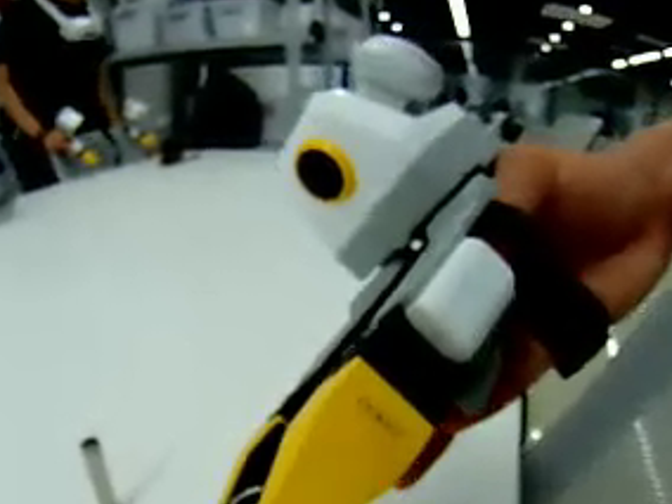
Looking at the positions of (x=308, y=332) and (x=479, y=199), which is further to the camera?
(x=308, y=332)

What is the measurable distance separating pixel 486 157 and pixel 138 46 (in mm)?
2810

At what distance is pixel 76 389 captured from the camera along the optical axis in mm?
357

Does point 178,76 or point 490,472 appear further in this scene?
point 178,76

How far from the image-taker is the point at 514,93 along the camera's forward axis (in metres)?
5.812

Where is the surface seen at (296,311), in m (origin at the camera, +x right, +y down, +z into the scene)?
(-0.040, 0.061, 0.517)

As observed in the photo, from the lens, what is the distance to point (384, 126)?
17.9cm

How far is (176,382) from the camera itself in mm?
379

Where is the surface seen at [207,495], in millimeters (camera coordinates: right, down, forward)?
(-75, 143, 264)

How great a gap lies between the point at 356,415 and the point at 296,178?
0.112m

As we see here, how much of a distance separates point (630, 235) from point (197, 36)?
2.640 metres

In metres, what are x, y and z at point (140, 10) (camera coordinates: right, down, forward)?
(-0.990, -1.413, 2.442)

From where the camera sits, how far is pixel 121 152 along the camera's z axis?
162.8 cm

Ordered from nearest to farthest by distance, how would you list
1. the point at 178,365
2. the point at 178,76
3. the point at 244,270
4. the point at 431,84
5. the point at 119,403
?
the point at 431,84 < the point at 119,403 < the point at 178,365 < the point at 244,270 < the point at 178,76

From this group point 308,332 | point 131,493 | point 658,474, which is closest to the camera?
point 658,474

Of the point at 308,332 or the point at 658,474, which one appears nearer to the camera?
the point at 658,474

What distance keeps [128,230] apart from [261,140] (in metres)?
1.634

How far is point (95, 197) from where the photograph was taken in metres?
1.091

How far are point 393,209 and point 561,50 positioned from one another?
21.428ft

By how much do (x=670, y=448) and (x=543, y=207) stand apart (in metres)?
0.169

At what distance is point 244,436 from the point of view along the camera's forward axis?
0.320m

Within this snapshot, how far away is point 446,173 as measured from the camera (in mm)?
172

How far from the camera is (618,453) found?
10.17 inches
